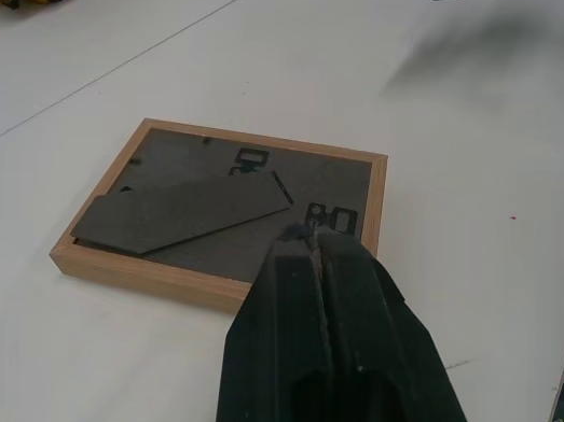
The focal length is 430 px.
- What's the depth to the surface at (169, 312)? I need it in centimetres. Leave out the unit.
= 21.5
- What's the depth to the surface at (151, 222)? I need it in centimetres. Leave out the unit.
= 22.1
- What's the depth to the surface at (398, 118)? I need it in centimetres. Leave out the unit.
= 31.2
- What's the depth to the surface at (184, 138)? I need it in centimetres. Leave out the unit.
= 26.8
- What's the depth to the surface at (457, 112)? I need it in centimetres. Leave out the unit.
= 31.7
